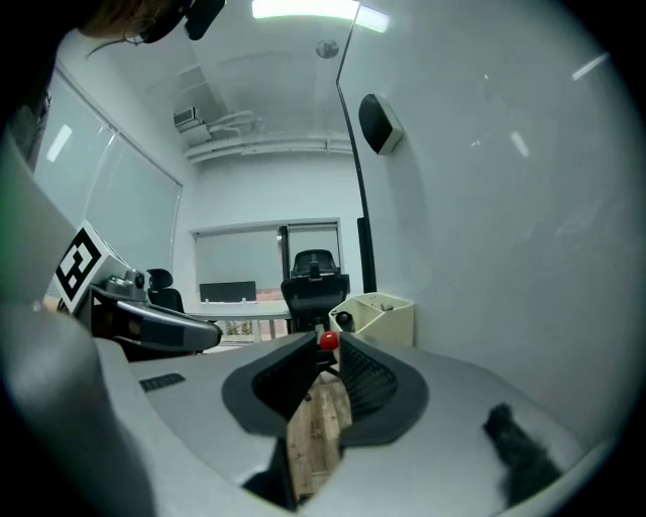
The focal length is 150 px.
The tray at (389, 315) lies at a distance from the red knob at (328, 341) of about 0.10 m.
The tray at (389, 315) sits 0.18 m from the camera.
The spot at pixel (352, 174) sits 2.19 m from the camera.
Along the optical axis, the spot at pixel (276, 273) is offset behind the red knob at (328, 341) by 1.85 m.
